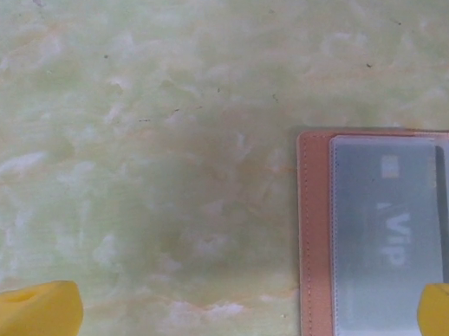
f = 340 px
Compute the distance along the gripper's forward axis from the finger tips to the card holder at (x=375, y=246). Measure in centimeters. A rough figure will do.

6

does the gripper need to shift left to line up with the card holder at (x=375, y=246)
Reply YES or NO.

NO

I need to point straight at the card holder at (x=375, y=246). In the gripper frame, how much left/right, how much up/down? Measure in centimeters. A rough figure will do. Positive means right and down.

(6, 4)

